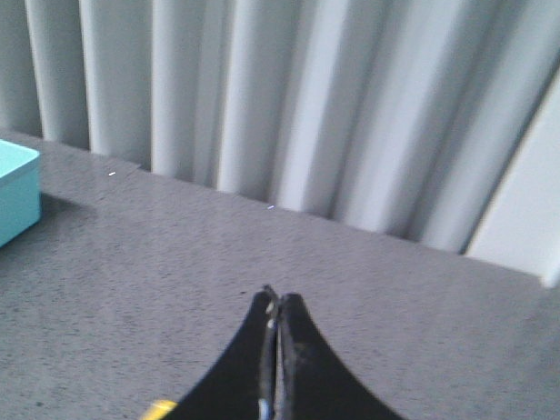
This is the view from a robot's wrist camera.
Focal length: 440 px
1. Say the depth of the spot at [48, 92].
74.2 cm
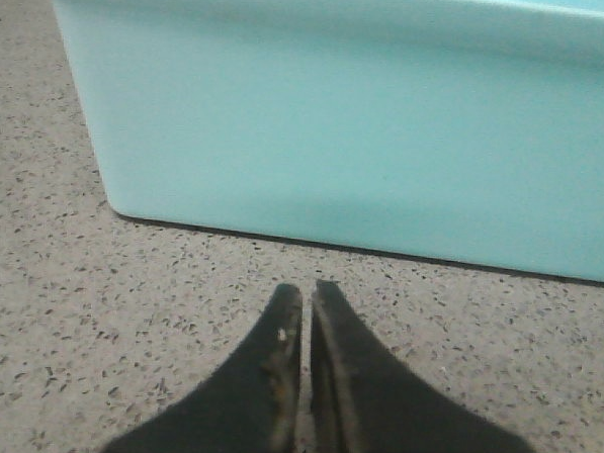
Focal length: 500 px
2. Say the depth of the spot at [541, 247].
19.0 cm
